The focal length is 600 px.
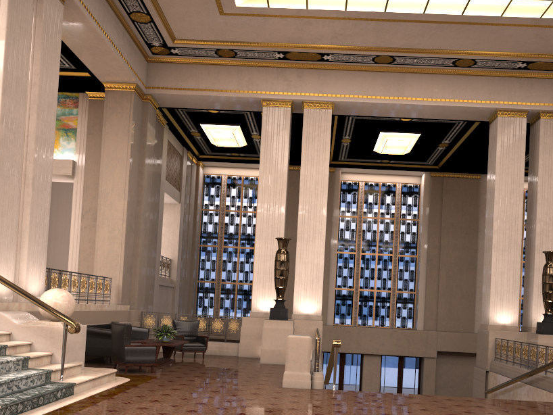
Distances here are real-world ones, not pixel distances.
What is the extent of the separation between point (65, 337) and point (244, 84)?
9.17m

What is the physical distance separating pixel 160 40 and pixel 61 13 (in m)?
3.88

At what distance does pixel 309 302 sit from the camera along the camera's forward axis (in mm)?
14371

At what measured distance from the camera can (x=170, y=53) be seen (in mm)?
15151

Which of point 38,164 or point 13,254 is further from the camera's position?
point 38,164

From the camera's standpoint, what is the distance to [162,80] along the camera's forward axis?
50.4 feet

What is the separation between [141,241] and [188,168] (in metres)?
6.34

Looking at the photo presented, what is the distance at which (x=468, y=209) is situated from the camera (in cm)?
2119

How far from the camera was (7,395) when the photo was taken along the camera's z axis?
6169mm

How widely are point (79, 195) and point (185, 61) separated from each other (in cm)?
425

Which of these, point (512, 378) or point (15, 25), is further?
point (512, 378)

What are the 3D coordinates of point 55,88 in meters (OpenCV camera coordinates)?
(-3.71, -1.97, 10.48)

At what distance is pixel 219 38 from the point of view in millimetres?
14358

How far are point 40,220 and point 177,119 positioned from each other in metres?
8.48

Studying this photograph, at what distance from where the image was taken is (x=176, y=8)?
13100mm

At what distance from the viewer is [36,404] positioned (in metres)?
6.32

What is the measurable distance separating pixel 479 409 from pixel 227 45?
10.2 m

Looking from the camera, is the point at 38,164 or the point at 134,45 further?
the point at 134,45

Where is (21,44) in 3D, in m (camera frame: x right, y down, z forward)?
(-3.77, -2.37, 9.35)

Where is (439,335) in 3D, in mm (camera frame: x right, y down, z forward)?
(5656, 4426, 20165)

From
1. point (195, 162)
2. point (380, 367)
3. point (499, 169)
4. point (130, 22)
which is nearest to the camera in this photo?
point (130, 22)

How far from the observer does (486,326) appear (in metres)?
14.1

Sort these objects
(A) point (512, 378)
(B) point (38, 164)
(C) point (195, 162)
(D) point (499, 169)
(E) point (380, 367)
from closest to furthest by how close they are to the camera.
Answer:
1. (B) point (38, 164)
2. (A) point (512, 378)
3. (D) point (499, 169)
4. (E) point (380, 367)
5. (C) point (195, 162)
